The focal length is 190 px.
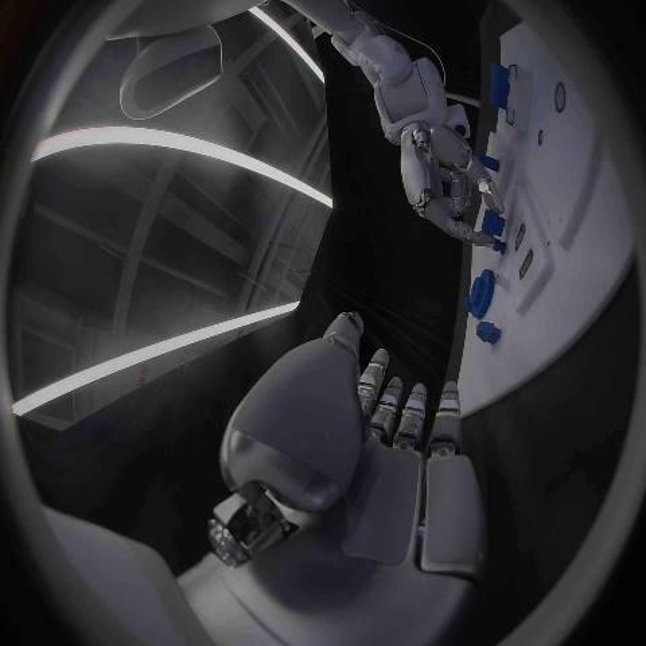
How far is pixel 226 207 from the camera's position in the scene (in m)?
1.793

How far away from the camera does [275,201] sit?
7.546 ft

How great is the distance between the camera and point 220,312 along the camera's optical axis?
210.1 centimetres

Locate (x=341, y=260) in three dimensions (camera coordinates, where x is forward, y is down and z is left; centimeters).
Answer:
(136.2, -38.2, -11.1)

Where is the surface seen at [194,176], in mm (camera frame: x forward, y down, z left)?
(1385, -1208, 1353)

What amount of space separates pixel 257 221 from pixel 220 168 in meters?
0.735

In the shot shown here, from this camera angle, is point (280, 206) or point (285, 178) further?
point (280, 206)

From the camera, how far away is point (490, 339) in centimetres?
11.1

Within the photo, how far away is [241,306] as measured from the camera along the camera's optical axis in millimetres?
2254

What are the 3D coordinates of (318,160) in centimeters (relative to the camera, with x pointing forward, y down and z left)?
(244.2, -201.3, 12.4)

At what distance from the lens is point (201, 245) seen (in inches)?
66.00

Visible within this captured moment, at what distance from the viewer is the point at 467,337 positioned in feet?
0.653

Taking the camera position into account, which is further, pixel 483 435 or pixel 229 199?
pixel 229 199

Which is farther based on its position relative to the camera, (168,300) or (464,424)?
(168,300)

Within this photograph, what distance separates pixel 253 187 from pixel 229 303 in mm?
1219

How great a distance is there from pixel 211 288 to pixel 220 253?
34.2 centimetres

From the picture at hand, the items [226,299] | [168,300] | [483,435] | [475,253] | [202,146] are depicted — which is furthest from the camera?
[226,299]

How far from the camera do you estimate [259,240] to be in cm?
228.6

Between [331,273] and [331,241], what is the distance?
0.250 meters

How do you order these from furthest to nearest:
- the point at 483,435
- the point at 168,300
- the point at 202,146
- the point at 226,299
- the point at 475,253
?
the point at 226,299 → the point at 168,300 → the point at 202,146 → the point at 475,253 → the point at 483,435

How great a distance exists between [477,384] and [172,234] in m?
2.220

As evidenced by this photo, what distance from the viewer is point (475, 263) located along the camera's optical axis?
23.2cm

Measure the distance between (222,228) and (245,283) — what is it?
64.3cm
